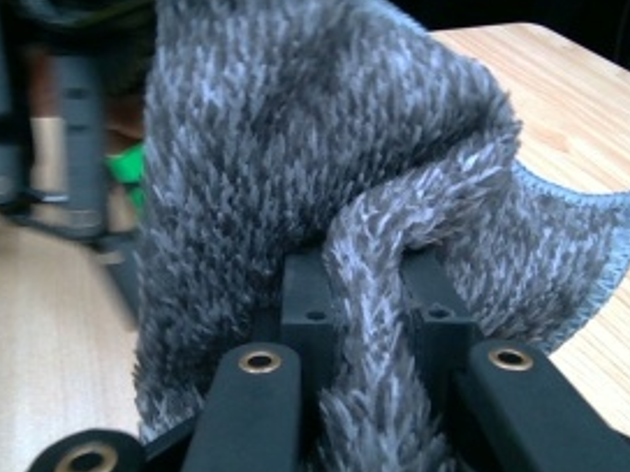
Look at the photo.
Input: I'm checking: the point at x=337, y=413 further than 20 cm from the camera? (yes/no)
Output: no
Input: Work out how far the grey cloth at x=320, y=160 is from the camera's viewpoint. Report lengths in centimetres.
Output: ~8.4 cm
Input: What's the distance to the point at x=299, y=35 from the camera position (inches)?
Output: ~3.2 in
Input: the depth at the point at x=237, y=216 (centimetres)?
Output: ~8.2 cm
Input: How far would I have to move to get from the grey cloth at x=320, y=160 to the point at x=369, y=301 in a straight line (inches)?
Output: ~1.0 in
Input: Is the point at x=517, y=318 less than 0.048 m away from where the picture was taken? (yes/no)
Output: no
